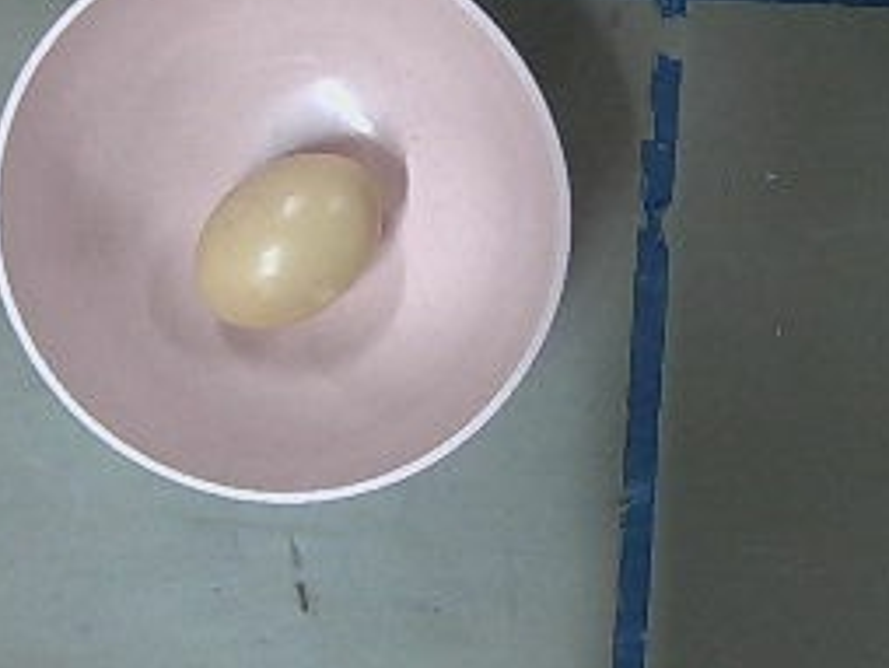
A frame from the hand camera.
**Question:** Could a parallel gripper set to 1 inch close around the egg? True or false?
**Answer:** False.

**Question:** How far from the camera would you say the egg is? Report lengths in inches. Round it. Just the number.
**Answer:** 18

